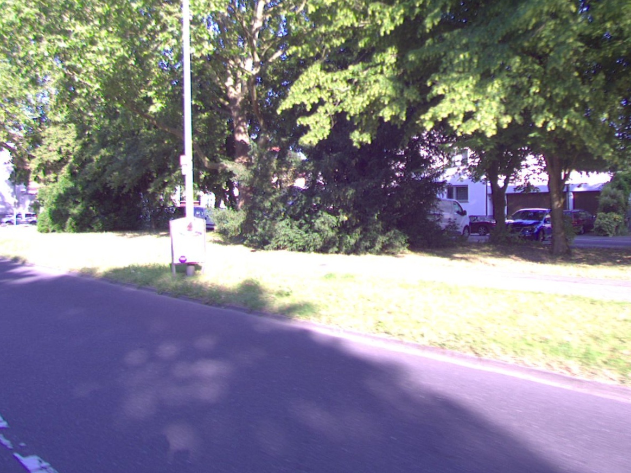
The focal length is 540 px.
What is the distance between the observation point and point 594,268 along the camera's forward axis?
11.8 meters

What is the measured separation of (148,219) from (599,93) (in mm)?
33701

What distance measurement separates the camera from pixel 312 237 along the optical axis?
56.5 feet

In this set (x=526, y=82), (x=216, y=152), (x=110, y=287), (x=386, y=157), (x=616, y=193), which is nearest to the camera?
(x=526, y=82)

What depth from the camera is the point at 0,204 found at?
67671mm

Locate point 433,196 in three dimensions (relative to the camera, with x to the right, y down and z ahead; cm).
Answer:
(408, -134, 1824)

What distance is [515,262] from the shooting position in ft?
48.8

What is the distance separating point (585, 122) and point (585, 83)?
81 cm

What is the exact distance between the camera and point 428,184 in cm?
1761

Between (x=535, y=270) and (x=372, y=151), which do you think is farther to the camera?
(x=372, y=151)

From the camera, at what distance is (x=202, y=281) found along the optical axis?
1098 centimetres

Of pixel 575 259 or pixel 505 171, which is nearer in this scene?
pixel 575 259

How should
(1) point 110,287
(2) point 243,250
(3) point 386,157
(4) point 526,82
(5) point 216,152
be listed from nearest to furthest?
(4) point 526,82, (1) point 110,287, (3) point 386,157, (2) point 243,250, (5) point 216,152

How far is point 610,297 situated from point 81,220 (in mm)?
34607

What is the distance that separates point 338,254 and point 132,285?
7.35m

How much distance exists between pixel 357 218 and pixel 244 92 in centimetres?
1011

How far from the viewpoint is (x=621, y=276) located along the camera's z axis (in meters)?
10.5

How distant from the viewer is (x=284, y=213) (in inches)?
807

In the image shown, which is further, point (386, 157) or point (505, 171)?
point (505, 171)

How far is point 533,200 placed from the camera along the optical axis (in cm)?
3726

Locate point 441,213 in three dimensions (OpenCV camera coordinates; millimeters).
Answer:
(4737, -835, 19871)

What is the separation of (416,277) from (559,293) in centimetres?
340

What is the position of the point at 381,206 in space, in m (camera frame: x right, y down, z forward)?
(2.16, -0.93, 17.31)
